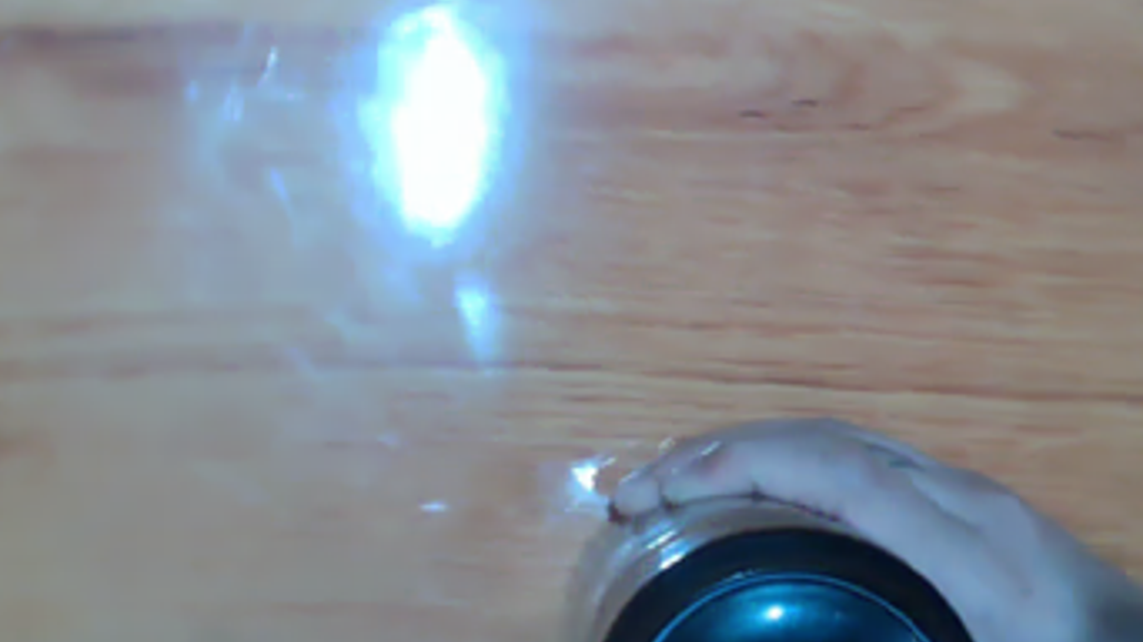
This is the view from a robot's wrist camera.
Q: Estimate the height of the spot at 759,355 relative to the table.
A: Its height is 0.0 centimeters.
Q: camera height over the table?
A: It's 34.7 centimeters up.
